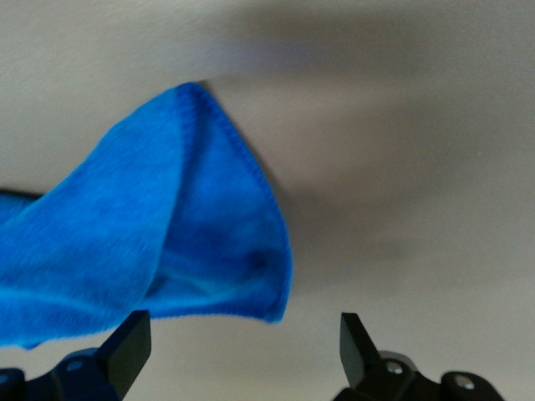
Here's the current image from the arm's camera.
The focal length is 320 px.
> What's the lateral misalignment of the towel seen at [151, 242] relative to the jaws?
[A] right 41 millimeters
[B] left 41 millimeters
B
> Using the camera on the wrist, should the hand be nudged up or down to point right at the towel seen at [151, 242]?
[A] down
[B] up
B
